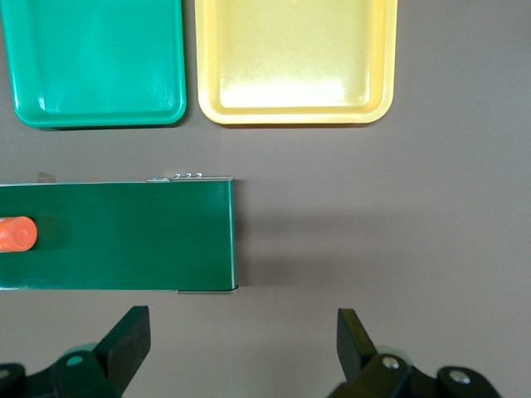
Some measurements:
(1) TCP to the yellow tray at (280, 61), side/vertical/depth components? Use centimetres.
Solution: 3.3 centimeters to the right; 22.2 centimeters up; 32.0 centimeters forward
(2) The orange cylinder — how far ahead of the fingertips along the approach axis? Use centimetres.
Solution: 25.2 centimeters
(3) Operator question: is the green tray at (111, 235) to the gripper's left in this view? Yes or no?
Solution: yes
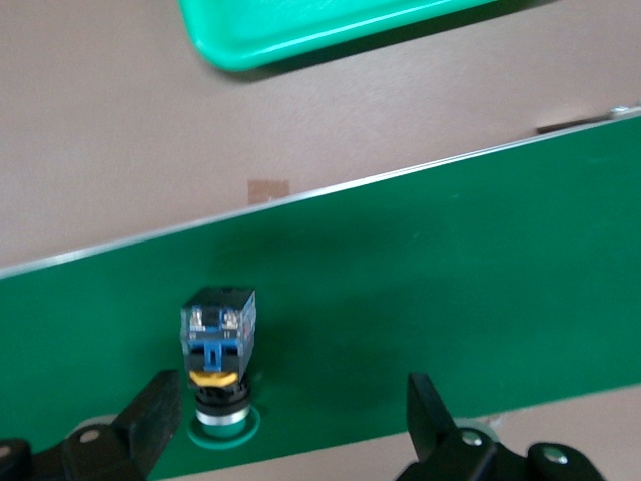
(4) TCP to the green tray at (236, 34), side/vertical/depth components? Use centimetres.
Solution: 4.3 centimeters to the left; 18.2 centimeters up; 10.4 centimeters forward
